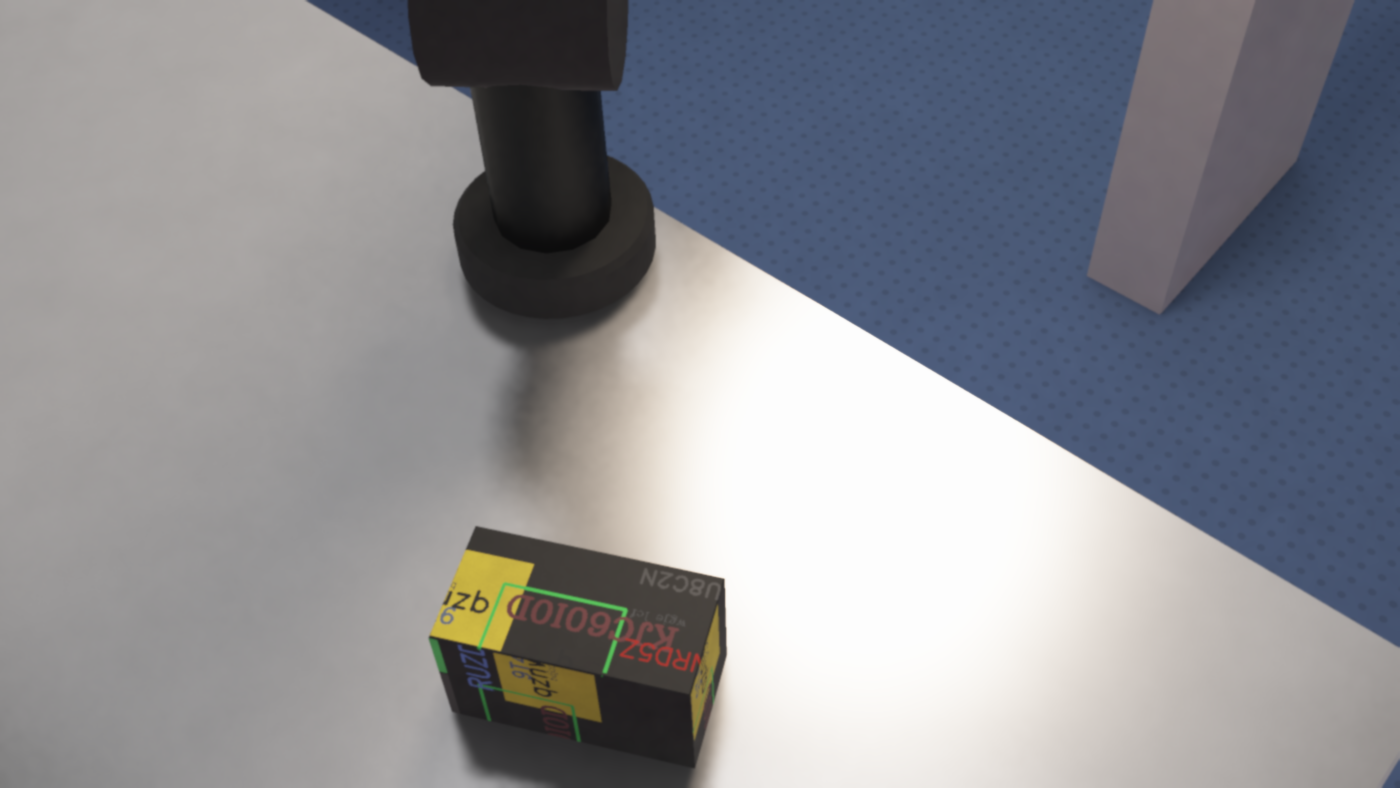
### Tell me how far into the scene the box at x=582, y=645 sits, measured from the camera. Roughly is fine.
Roughly 742 mm.

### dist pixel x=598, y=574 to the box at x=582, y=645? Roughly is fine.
Somewhere around 40 mm.

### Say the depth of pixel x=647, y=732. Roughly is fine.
The camera is 765 mm from pixel x=647, y=732.

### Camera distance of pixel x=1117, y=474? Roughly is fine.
That's 2011 mm.

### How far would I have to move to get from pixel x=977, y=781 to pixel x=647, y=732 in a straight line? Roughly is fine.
I get 166 mm.

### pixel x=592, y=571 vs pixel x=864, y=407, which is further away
That would be pixel x=864, y=407.

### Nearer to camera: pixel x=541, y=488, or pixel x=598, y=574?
Pixel x=598, y=574 is closer.

